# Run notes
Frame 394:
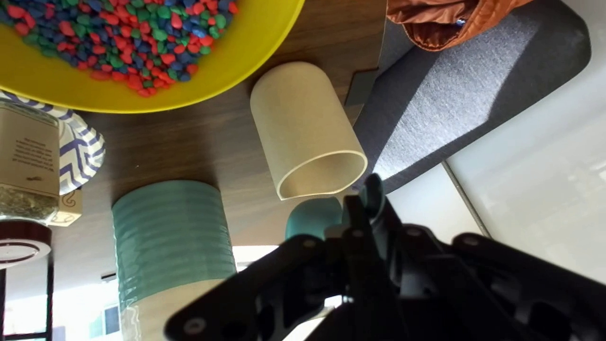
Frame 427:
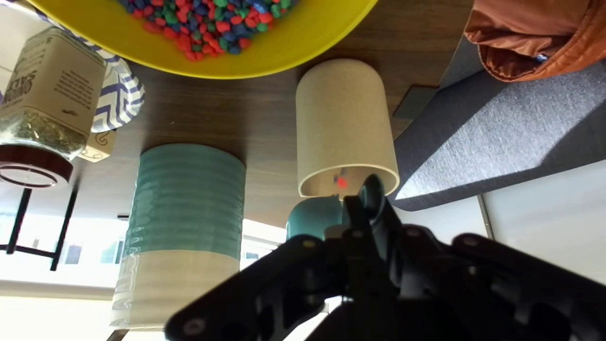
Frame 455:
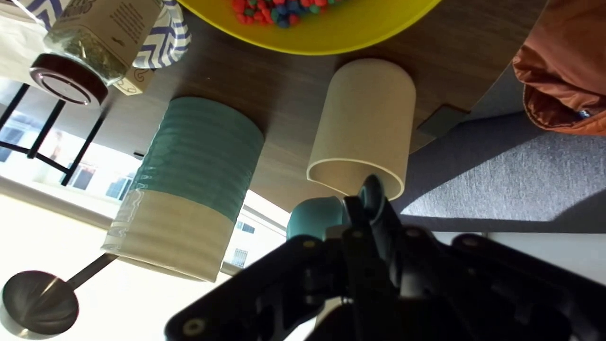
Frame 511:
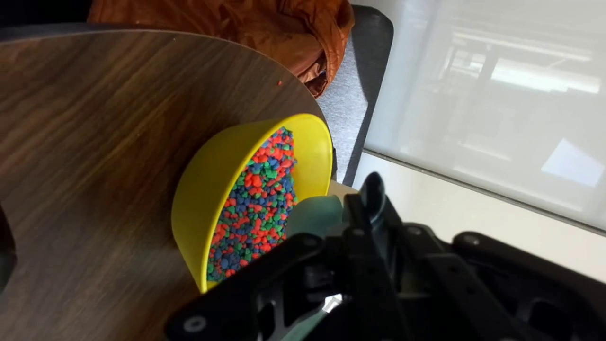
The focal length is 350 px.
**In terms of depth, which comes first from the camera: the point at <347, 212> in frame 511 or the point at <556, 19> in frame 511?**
The point at <347, 212> in frame 511.

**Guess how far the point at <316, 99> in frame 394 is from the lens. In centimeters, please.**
29.3 cm.

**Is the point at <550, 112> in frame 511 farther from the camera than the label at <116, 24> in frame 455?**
Yes.

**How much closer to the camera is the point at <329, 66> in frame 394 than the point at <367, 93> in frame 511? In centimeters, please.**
138.5 cm.

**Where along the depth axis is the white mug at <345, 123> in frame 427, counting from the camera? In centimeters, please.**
26.5 cm.

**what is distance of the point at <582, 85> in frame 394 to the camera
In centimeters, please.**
130.8 cm.

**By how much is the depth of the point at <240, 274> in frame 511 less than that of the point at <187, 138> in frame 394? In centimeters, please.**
26.7 cm.

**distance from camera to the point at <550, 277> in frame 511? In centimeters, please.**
10.1 cm.

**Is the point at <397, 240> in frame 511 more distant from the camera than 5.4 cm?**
Yes.

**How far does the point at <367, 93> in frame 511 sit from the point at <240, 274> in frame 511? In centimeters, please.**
170.9 cm.

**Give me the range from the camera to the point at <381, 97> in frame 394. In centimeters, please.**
151.9 cm.

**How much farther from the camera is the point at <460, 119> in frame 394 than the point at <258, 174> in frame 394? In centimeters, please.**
97.9 cm.

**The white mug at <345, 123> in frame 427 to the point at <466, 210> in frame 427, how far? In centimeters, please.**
163.9 cm.

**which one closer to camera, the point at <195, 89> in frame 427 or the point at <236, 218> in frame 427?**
The point at <195, 89> in frame 427.

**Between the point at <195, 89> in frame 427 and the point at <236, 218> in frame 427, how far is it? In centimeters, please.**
16.9 cm.

